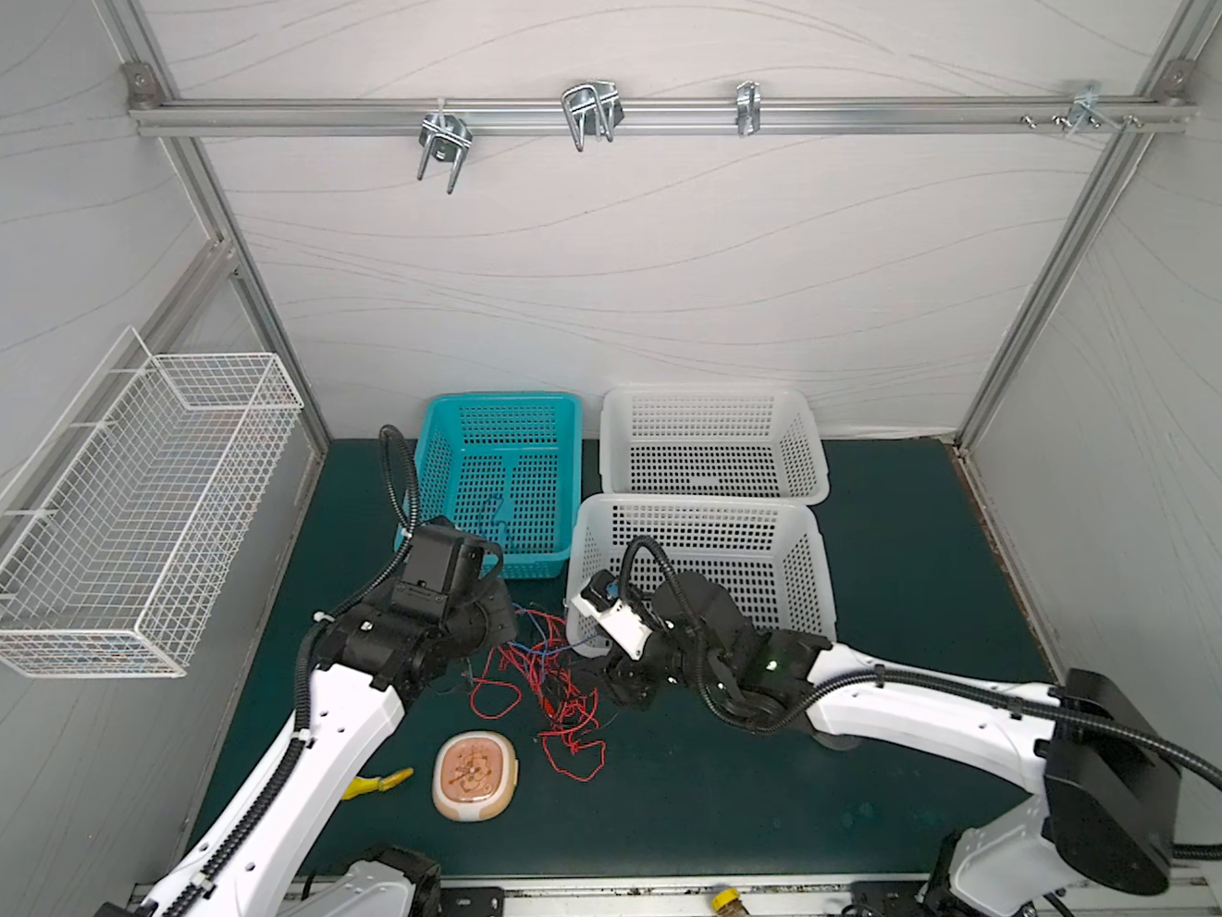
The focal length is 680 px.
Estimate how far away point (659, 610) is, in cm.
61.6
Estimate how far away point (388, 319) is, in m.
1.08
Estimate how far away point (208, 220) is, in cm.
92.0
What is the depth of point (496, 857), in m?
0.81
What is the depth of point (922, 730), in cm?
50.6
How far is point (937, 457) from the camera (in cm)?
125.1
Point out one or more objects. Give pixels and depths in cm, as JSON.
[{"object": "metal double hook", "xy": [594, 108], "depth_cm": 78.7}, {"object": "metal u-bolt hook", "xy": [446, 135], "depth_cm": 83.3}, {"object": "white basket", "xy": [752, 443], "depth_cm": 123.3}, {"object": "metal cross rail", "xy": [146, 117], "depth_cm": 78.9}, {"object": "blue cable in basket", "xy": [516, 513], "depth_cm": 113.4}, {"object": "small metal clip", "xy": [748, 115], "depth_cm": 80.0}]
